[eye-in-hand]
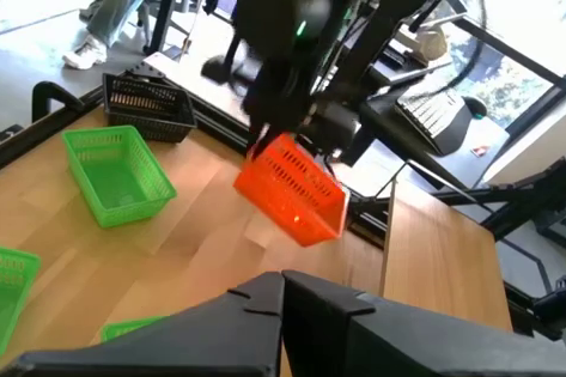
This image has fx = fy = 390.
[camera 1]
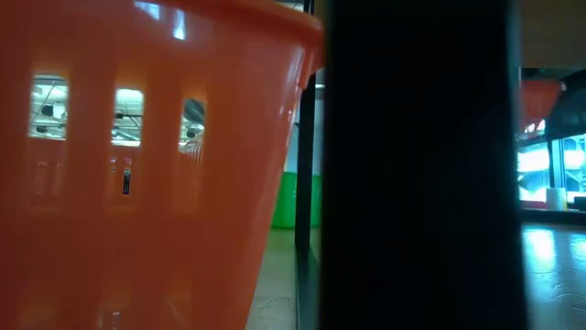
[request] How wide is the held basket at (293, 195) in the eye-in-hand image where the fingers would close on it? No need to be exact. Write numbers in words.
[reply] Four inches
